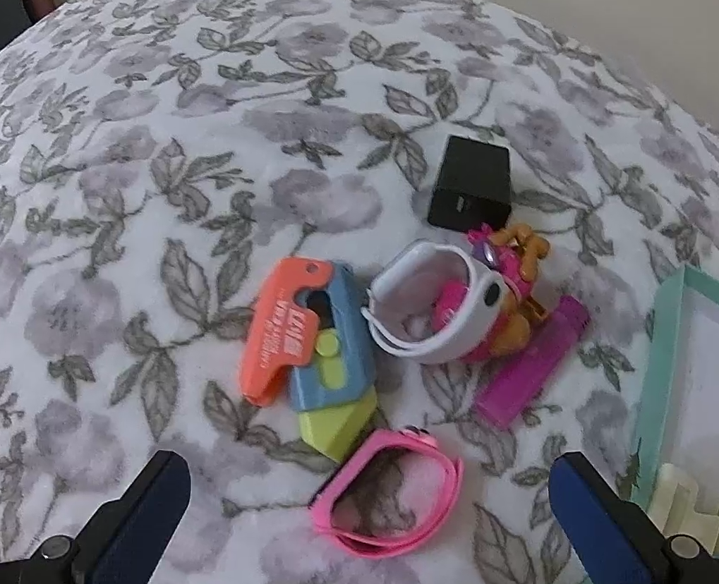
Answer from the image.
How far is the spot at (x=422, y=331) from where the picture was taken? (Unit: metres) 0.211 m
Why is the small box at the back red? It isn't red; it's black.
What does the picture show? Gripper fingers face a floral cloth holding an orange, blue and lime toy knife, pink and white wristbands, a small toy figure, a purple tube, a black box and part of a teal-edged tray.
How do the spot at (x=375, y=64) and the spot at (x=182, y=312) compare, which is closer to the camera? the spot at (x=182, y=312)
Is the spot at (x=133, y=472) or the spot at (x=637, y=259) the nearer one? the spot at (x=133, y=472)
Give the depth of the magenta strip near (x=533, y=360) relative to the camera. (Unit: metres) 0.197 m
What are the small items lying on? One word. Fabric
